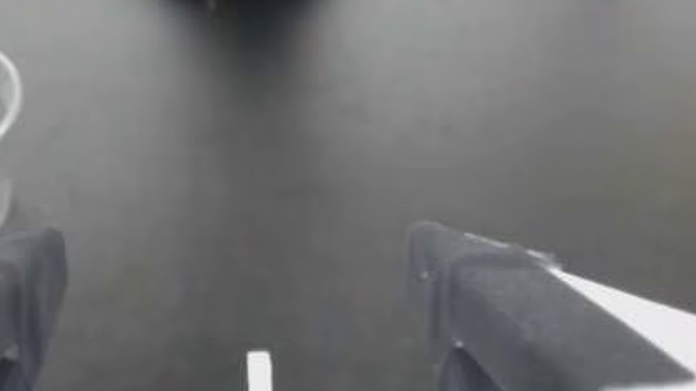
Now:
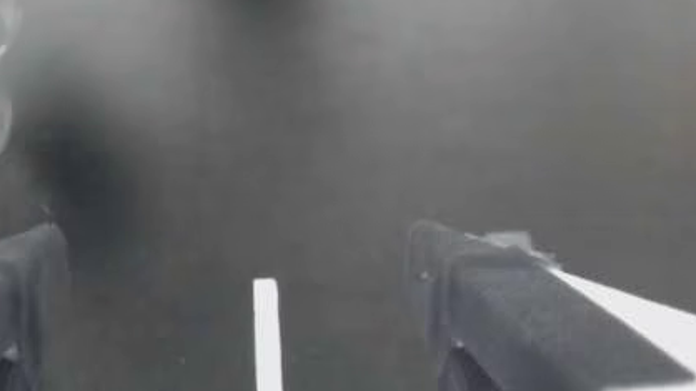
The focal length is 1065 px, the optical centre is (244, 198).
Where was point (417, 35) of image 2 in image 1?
[405, 107]
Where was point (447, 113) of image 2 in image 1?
[435, 184]
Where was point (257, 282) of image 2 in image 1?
[250, 354]
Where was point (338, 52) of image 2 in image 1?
[329, 124]
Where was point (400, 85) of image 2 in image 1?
[390, 156]
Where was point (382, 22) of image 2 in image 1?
[371, 94]
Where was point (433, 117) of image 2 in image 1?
[422, 187]
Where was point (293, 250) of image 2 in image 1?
[287, 321]
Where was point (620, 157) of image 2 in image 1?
[605, 224]
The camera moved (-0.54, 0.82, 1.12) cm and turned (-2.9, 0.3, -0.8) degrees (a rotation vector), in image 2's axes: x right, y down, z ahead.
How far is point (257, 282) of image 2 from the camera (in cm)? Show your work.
Match in image 1: (250, 354)
Lens distortion: small
Corrected for the turn = (250, 354) rotated by (2.9, -0.3, 0.8) degrees = (243, 299)
Parallax in y = 299 - 282 = 17 px
Pixels from centre = 299 - 198 = 101 px
Depth = (focal length * move down - pixels from centre * move ahead) / parallax = (1065 * 0.82 - 101 * 1.12) / 17 = (873.3 - 113.12) / 17 = 760.18 / 17 = 44.7 cm
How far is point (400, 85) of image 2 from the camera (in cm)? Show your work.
Match in image 1: (390, 156)
Lens distortion: small
Corrected for the turn = (390, 156) rotated by (2.9, -0.3, 0.8) degrees = (386, 104)
Parallax in y = 104 - 85 = 19 px
Pixels from centre = 104 - 198 = -94 px
Depth = (focal length * move down - pixels from centre * move ahead) / parallax = (1065 * 0.82 - (-94) * 1.12) / 19 = (873.3 - (-105.28)) / 19 = 978.58 / 19 = 51.5 cm
